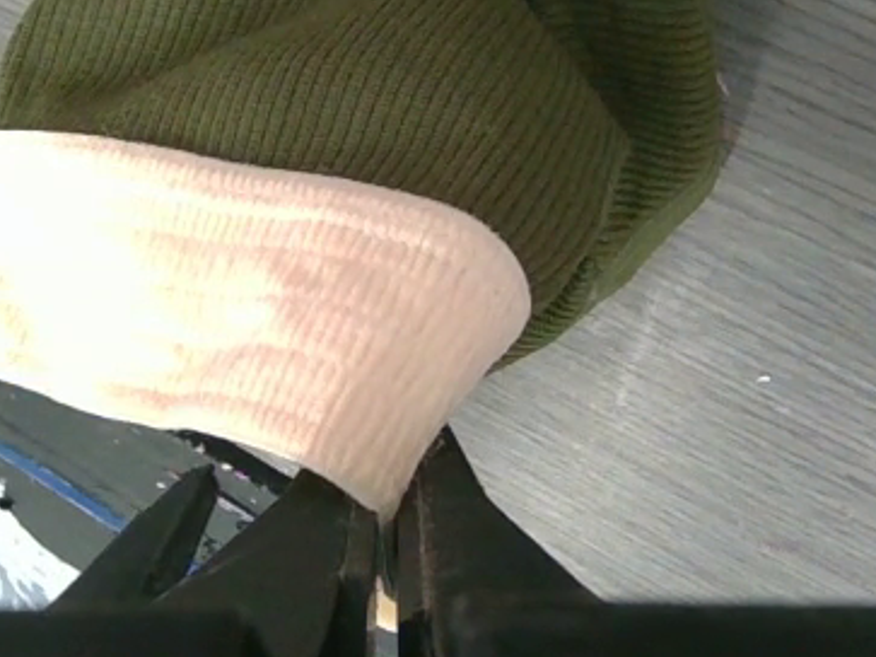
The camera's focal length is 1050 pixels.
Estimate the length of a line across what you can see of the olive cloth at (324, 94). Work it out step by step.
Physical size ≈ 10.8 cm
Edge pixels: (0, 76), (720, 118)
Size in pixels = √((720 - 0)² + (118 - 76)²) = 721 px
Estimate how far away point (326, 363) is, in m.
0.12
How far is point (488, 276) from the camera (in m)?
0.12
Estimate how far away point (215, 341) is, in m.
0.12
